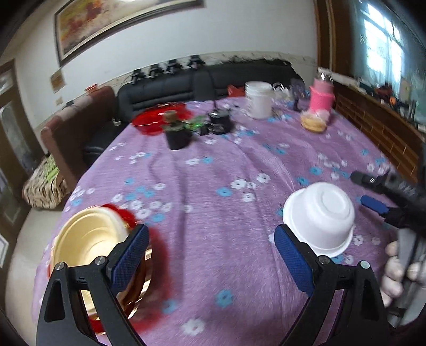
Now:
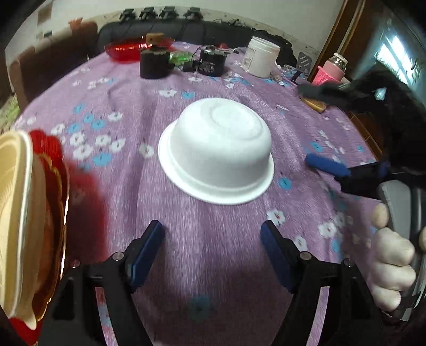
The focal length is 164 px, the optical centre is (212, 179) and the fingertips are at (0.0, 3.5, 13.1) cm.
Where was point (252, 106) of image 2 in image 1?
[257, 156]
